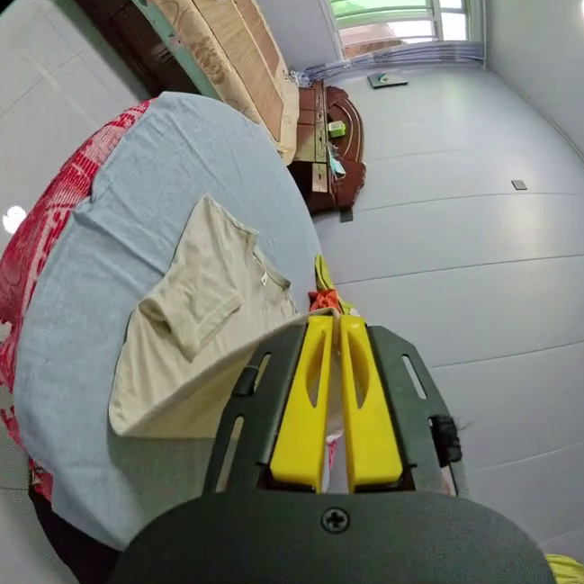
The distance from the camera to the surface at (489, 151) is 167.0 centimeters.
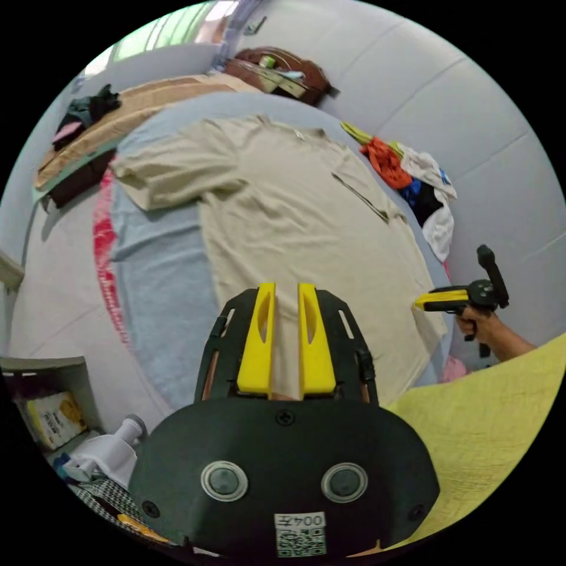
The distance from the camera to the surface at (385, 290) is 33.6 centimeters.
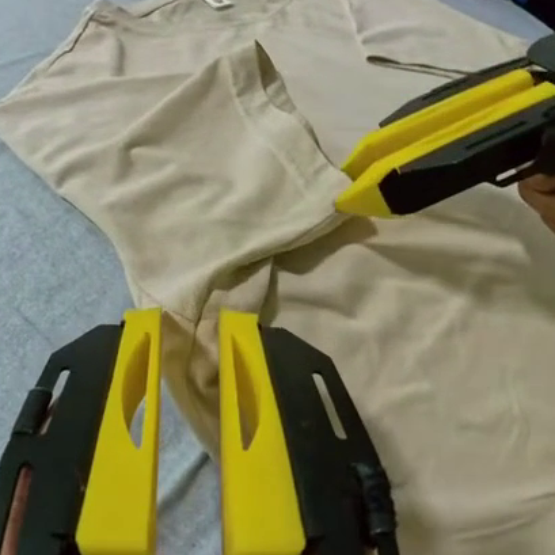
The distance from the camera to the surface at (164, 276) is 22.9 centimeters.
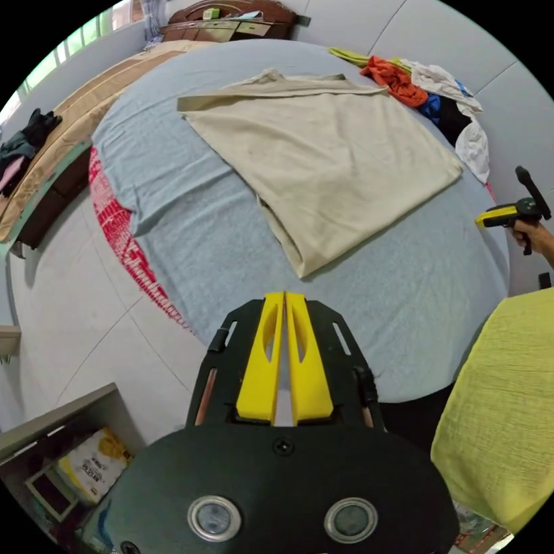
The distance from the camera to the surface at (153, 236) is 19.5 centimeters.
